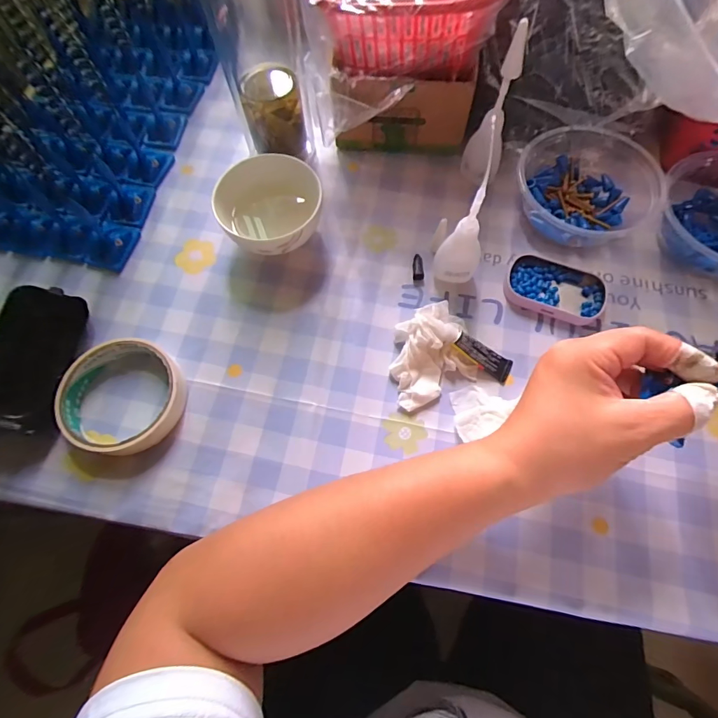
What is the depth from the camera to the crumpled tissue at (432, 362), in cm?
31.1
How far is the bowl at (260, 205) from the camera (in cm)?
33.8
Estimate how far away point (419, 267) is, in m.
0.347
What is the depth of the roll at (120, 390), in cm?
30.3
